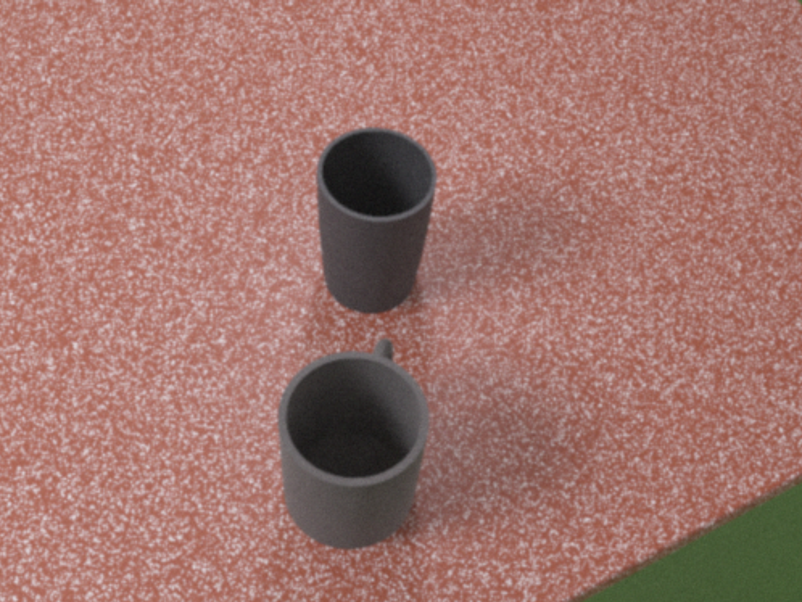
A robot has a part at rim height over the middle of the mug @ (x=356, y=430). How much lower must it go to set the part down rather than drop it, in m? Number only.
0.101

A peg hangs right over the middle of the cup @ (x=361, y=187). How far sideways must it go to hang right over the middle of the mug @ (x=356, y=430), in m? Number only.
0.169

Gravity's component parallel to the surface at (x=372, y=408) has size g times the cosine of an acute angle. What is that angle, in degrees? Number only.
0

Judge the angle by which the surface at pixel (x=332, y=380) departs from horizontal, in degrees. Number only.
90

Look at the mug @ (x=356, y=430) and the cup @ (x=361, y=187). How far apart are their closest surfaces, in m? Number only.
0.060

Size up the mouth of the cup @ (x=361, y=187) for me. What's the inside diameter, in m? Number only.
0.070

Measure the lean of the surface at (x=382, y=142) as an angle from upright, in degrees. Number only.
0

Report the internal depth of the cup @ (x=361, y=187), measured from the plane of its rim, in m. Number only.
0.113

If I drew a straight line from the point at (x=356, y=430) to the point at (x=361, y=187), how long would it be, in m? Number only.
0.171

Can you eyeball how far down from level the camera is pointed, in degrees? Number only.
57

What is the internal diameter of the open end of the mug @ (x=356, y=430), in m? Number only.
0.077

